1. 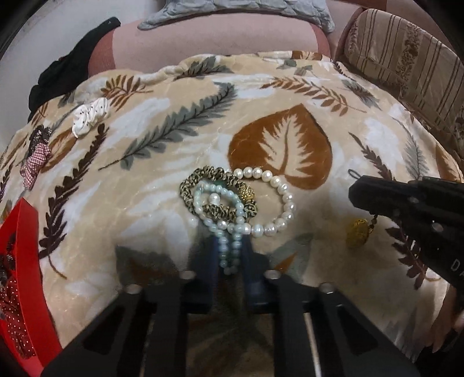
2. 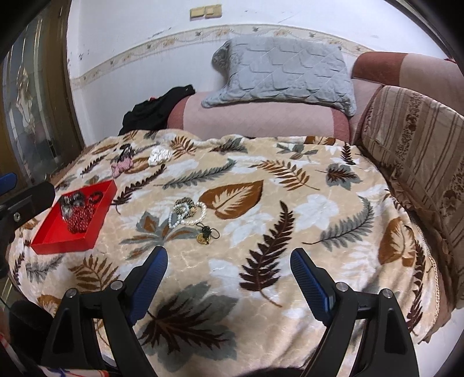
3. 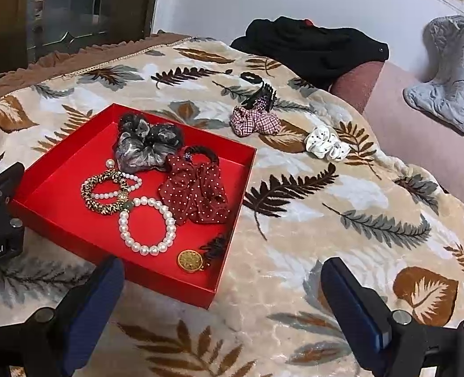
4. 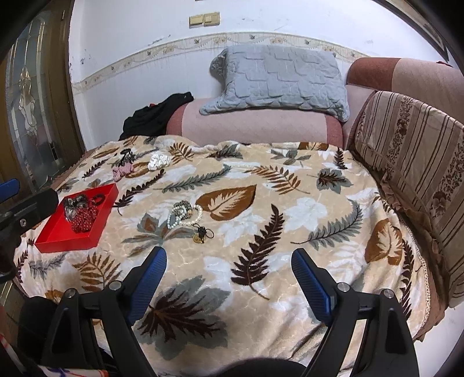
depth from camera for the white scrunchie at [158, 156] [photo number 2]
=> about 0.534 m
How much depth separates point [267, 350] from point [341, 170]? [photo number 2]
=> about 0.303 m
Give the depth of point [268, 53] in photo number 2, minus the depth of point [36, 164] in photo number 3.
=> 0.302 m
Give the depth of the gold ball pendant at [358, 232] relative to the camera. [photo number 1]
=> about 0.111 m
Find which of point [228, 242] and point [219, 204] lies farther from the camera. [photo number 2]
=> point [219, 204]
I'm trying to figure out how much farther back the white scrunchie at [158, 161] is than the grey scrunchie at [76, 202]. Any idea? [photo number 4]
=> about 0.181 m
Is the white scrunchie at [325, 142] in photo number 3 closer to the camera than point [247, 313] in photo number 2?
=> no
